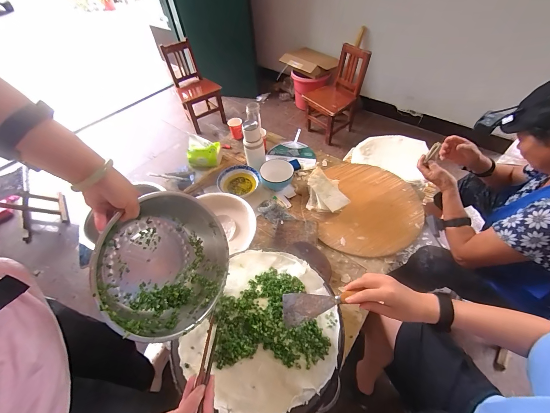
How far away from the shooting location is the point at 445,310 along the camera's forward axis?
1.397 feet

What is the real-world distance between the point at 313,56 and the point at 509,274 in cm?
198.2

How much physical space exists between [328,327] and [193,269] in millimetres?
341

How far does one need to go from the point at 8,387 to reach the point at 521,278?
112.6cm

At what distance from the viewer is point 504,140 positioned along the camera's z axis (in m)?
1.850

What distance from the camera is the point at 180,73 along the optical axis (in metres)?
2.132

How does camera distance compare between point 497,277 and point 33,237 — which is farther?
point 33,237

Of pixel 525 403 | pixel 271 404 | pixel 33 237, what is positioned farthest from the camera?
pixel 33 237

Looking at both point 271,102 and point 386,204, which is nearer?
point 386,204

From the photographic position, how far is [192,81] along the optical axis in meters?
2.182

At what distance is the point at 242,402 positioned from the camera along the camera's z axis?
46.8cm

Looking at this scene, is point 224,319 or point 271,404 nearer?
point 271,404

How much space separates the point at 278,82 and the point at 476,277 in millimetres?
2518

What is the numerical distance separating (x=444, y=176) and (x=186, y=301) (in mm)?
856

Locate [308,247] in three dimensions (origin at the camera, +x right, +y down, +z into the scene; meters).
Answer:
(0.114, 0.138, 0.830)

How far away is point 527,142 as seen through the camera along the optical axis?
2.154ft

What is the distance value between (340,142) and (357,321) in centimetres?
174.3

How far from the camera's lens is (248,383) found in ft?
1.588

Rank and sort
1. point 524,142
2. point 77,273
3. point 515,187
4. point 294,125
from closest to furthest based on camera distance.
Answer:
point 524,142
point 515,187
point 77,273
point 294,125

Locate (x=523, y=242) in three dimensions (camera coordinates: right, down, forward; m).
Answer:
(0.646, 0.095, 0.637)

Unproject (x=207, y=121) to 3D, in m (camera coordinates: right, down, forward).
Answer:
(-0.639, -0.800, 2.317)

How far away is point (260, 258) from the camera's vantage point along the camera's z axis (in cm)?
65.3

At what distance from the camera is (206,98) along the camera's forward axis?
2.143 m
